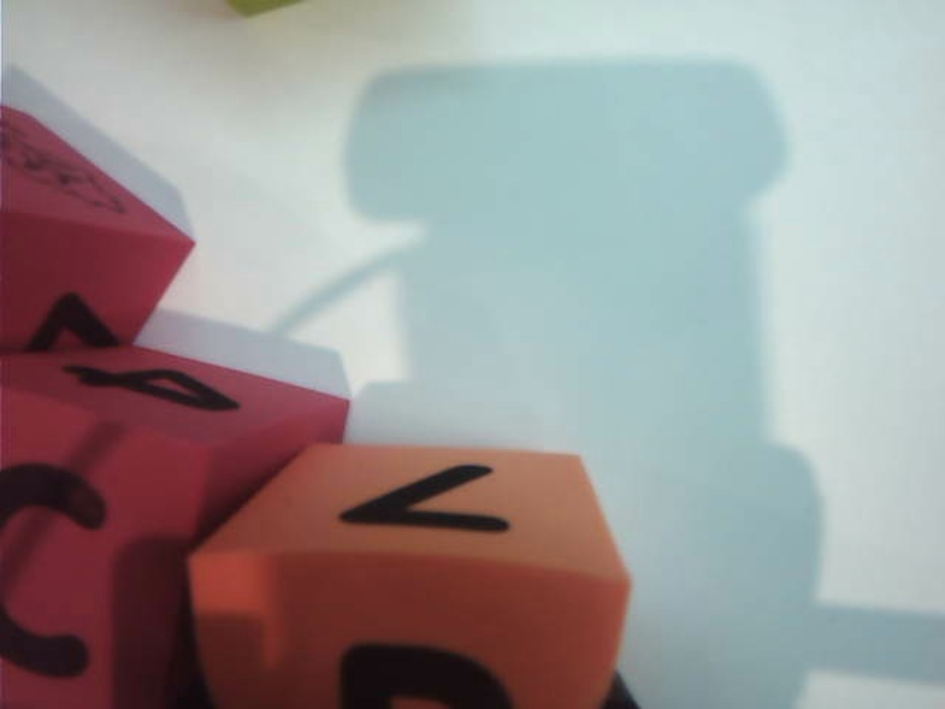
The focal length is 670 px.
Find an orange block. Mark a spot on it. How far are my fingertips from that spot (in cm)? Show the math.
Where the fingertips would meet: at (418, 613), depth ≈ 9.6 cm
Orange block: at (421, 576), depth ≈ 7.3 cm
Forward = object depth - fingertip depth = 7.3 - 9.6 = -2.3 cm
Right of the fingertips ≈ 0.2 cm
Down from the fingertips ≈ -1.3 cm
Distance = √(forward² + right² + down²) = √((-2.3)² + 0.2² + (-1.3)²) = 2.6 cm
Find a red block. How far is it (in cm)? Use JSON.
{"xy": [90, 257], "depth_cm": 12.4}
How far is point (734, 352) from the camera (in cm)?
12.7
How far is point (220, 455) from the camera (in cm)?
9.6
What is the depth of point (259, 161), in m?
0.142
